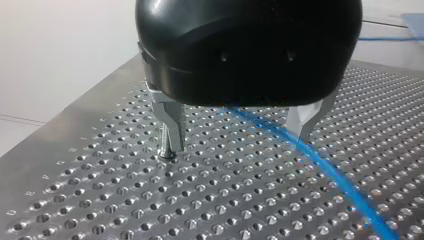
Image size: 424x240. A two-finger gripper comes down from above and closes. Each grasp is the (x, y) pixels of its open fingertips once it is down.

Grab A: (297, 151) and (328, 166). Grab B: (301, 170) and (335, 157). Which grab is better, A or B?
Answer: B

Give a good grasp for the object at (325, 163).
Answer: [[305, 166], [328, 158]]

